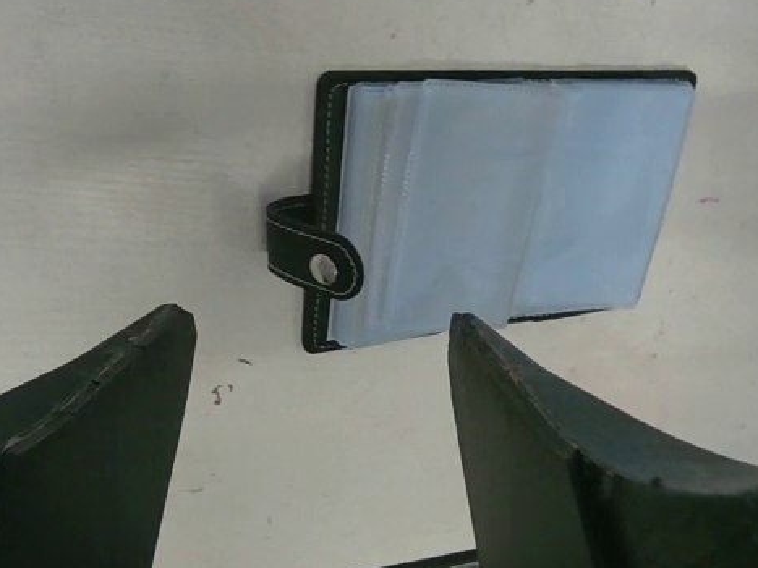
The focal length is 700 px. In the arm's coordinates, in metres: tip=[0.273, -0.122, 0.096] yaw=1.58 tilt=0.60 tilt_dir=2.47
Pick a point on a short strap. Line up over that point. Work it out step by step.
Short strap: at (313, 256)
Going straight down, the gripper lands at: (218, 190)
Offset right in the image ≈ 0.021 m
Offset up in the image ≈ -0.014 m
Image right, in the arm's axes = (cos(yaw), sin(yaw)) = (cos(1.58), sin(1.58)) = (-0.009, 1.000)
Image up, in the arm's axes = (-sin(yaw), cos(yaw)) = (-1.000, -0.009)
Move = offset right × image right + offset up × image up = 0.021 × (-0.009, 1.000) + (-0.014) × (-1.000, -0.009) = (0.014, 0.021) m
Goal = tip + move = (0.273, -0.122) + (0.014, 0.021) = (0.287, -0.101) m
Distance to move = √(0.014² + 0.021²) = 0.025 m
Lined up already (within 0.02 m)? 0.025 ≥ 0.02, so no
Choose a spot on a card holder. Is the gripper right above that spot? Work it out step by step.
Card holder: at (480, 211)
Going straight down, the gripper lands at: (218, 190)
Offset right in the image ≈ 0.092 m
Offset up in the image ≈ -0.018 m
Image right, in the arm's axes = (cos(yaw), sin(yaw)) = (cos(1.58), sin(1.58)) = (-0.009, 1.000)
Image up, in the arm's axes = (-sin(yaw), cos(yaw)) = (-1.000, -0.009)
Move = offset right × image right + offset up × image up = 0.092 × (-0.009, 1.000) + (-0.018) × (-1.000, -0.009) = (0.017, 0.092) m
Goal = tip + move = (0.273, -0.122) + (0.017, 0.092) = (0.290, -0.030) m
Distance to move = √(0.017² + 0.092²) = 0.094 m
Lined up (within 0.02 m)? 0.094 ≥ 0.02, so no
